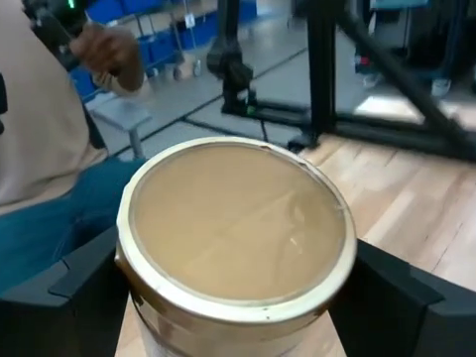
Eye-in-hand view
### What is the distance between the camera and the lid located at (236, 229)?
85 millimetres

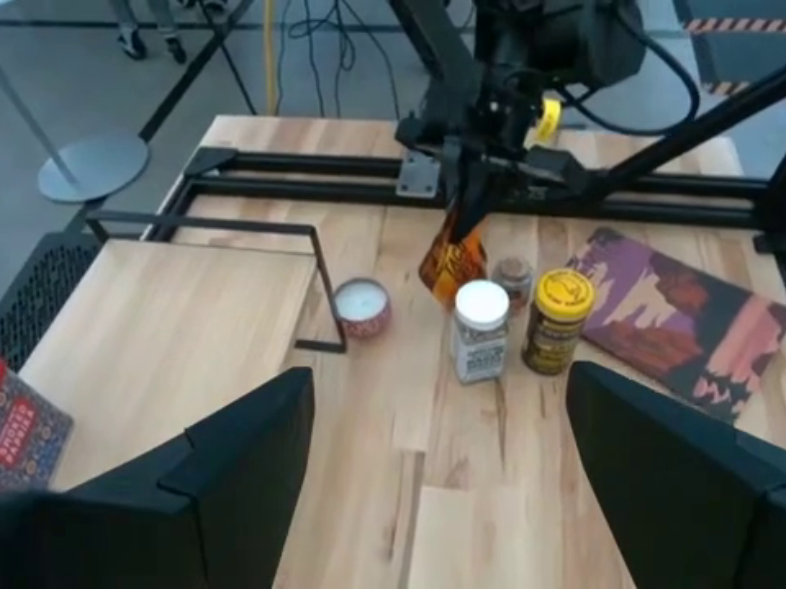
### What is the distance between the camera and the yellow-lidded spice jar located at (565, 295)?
448 millimetres

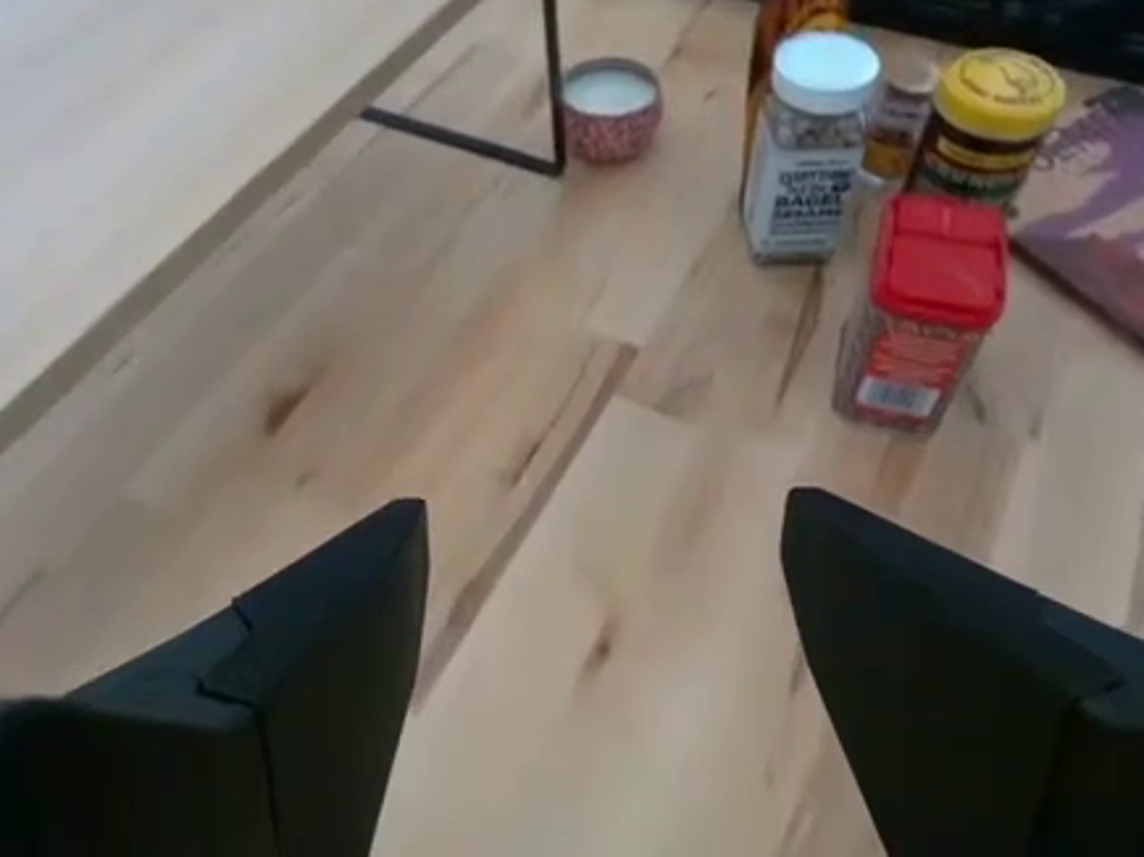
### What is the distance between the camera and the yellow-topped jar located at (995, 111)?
340 millimetres

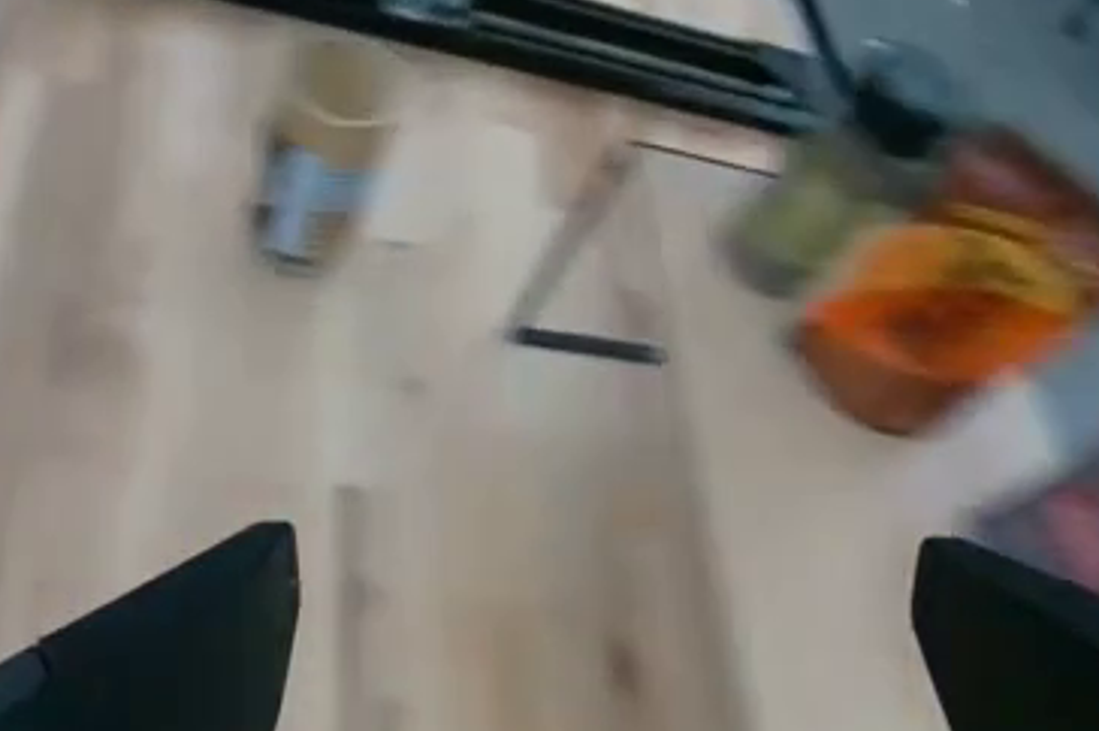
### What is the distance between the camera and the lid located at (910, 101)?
344 millimetres

